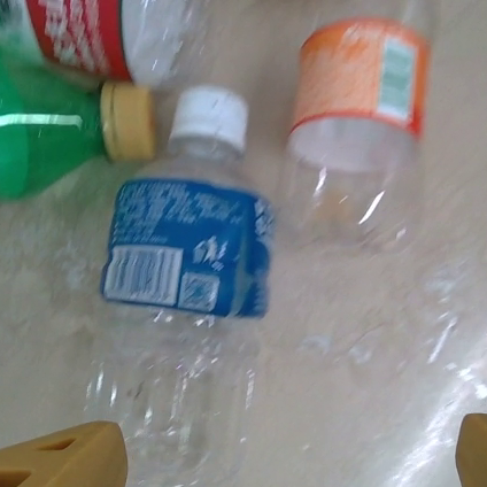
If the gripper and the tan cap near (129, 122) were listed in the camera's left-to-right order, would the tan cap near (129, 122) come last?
No.
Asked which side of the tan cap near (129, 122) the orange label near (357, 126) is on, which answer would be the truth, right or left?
Right.
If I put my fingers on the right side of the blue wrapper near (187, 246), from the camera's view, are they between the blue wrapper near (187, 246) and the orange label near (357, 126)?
Yes.
